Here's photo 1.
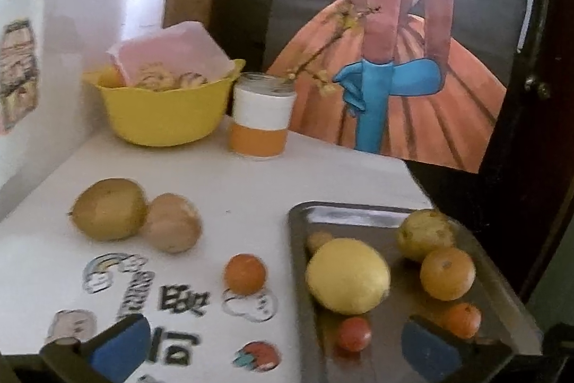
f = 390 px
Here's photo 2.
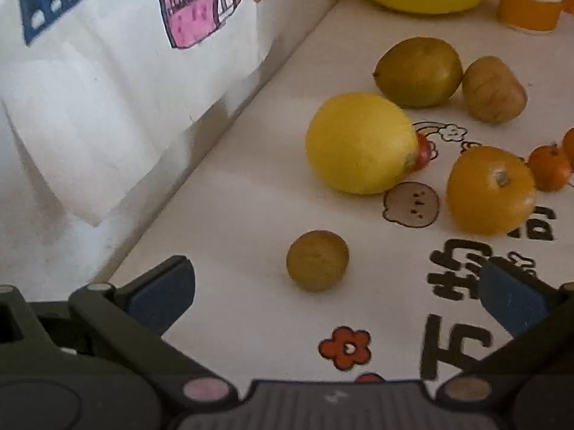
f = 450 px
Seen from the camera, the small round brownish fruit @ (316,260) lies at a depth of 19 cm.
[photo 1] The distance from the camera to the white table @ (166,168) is 47 cm.
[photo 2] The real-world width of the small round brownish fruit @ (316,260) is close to 3 cm.
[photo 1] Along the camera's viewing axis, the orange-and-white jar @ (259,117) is 50 cm out.
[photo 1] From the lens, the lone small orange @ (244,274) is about 29 cm away.
